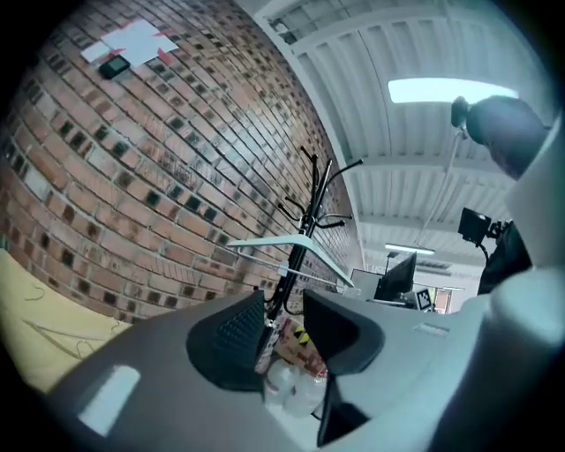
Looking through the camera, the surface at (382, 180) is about 1.82m away.
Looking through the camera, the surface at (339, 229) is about 1.63m away.
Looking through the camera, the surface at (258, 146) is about 0.59m away.
